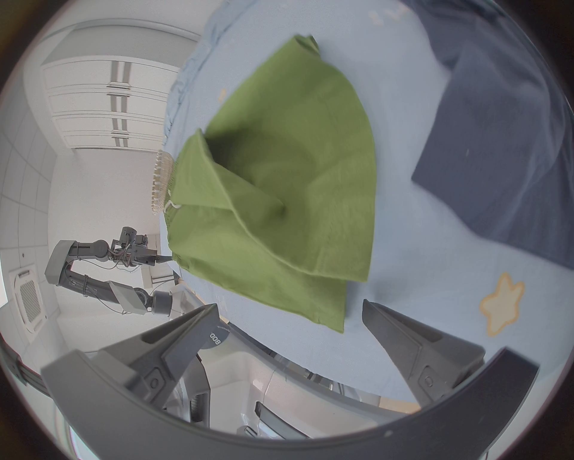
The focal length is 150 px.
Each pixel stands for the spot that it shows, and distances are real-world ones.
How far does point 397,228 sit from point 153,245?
3553 millimetres

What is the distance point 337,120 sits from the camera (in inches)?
3.63

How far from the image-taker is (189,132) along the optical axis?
0.390 metres

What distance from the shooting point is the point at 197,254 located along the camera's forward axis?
217 millimetres

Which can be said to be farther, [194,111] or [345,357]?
[194,111]

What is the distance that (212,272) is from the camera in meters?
0.214

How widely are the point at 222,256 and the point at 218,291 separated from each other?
0.118m

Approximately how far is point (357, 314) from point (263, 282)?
0.090 m

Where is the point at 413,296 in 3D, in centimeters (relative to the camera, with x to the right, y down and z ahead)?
(8.0, 4.1, 7.5)

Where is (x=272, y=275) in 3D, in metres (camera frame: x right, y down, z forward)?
(-0.012, 0.040, 0.137)

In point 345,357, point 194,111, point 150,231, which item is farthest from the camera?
point 150,231

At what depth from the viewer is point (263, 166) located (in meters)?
0.134

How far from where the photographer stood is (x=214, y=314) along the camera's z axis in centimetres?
8.5

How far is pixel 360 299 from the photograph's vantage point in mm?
99

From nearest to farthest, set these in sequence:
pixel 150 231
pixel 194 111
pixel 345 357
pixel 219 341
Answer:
pixel 345 357
pixel 219 341
pixel 194 111
pixel 150 231

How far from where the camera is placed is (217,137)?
14.6 cm

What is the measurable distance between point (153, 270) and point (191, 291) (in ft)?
10.610

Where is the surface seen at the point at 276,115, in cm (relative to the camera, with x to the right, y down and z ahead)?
(-0.8, -9.8, 11.4)

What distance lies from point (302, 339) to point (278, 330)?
1.34 inches

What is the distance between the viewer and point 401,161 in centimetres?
7.6

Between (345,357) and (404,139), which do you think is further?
(345,357)

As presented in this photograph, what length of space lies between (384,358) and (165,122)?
145.7 cm
